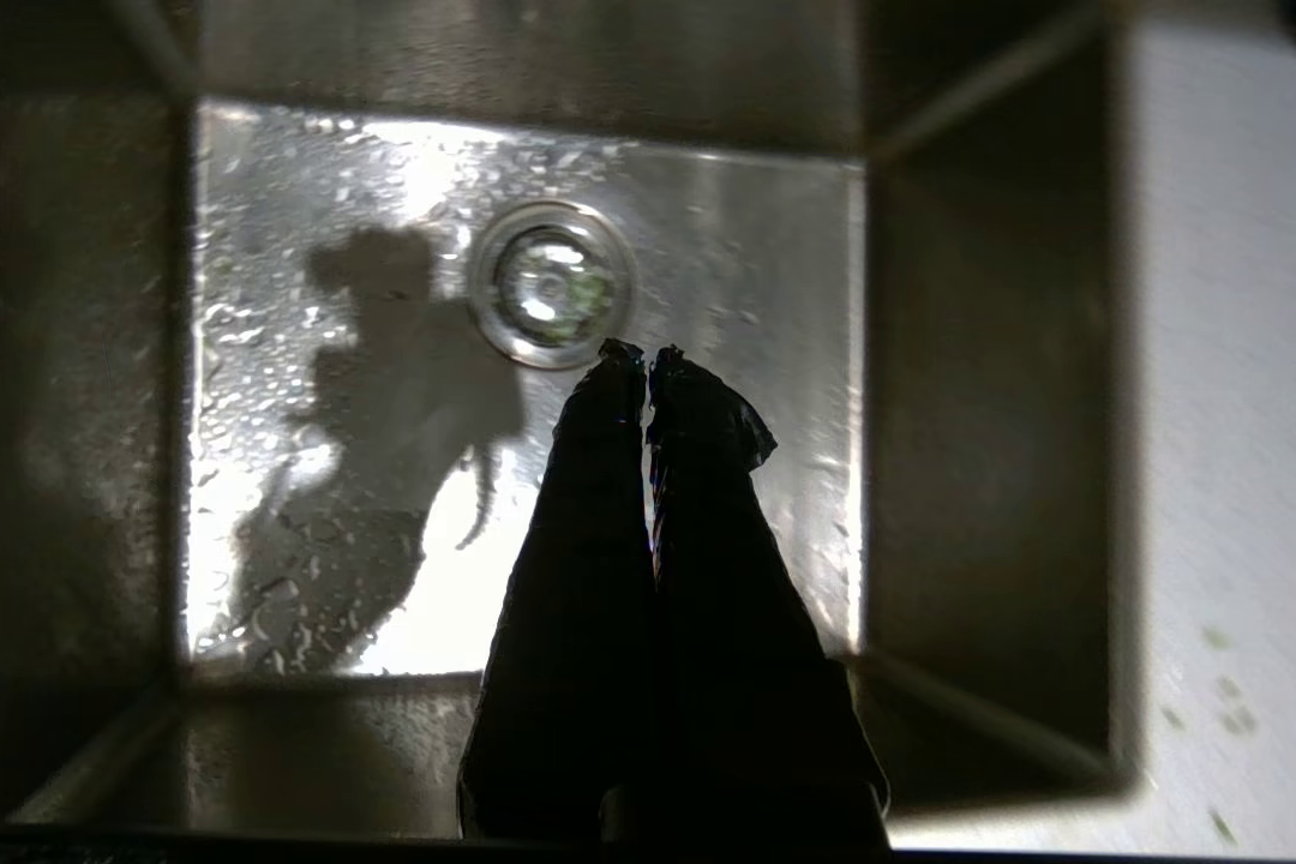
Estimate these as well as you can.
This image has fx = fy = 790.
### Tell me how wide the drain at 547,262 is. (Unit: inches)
The drain at 547,262: about 4.7 inches.

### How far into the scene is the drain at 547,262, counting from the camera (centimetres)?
That's 56.8 centimetres.

